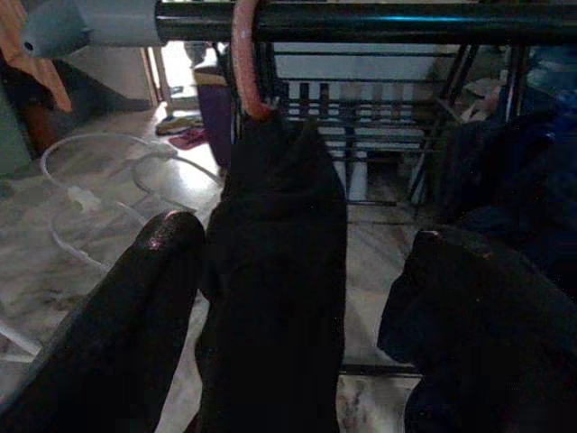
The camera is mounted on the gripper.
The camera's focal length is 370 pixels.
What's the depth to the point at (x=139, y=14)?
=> About 7.0 in
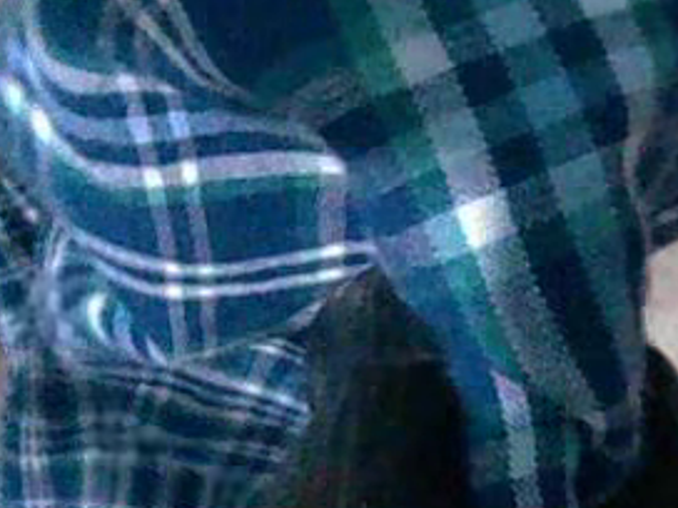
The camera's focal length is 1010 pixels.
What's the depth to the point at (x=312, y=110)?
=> About 2.8 in
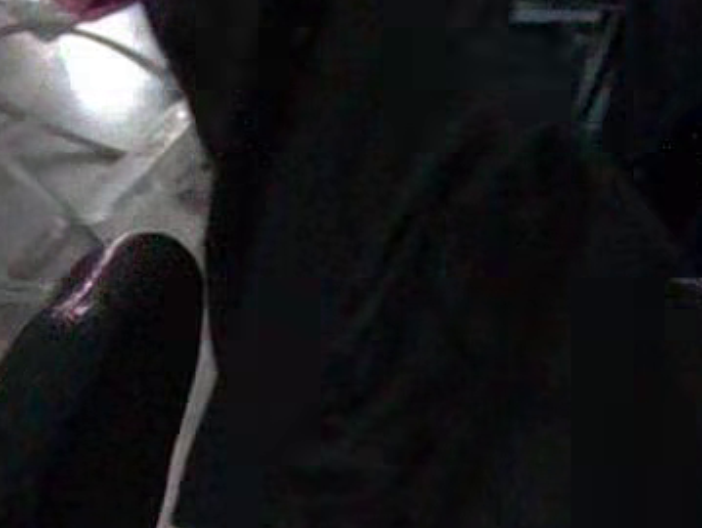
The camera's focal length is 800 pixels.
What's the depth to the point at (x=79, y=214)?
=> About 37.8 in
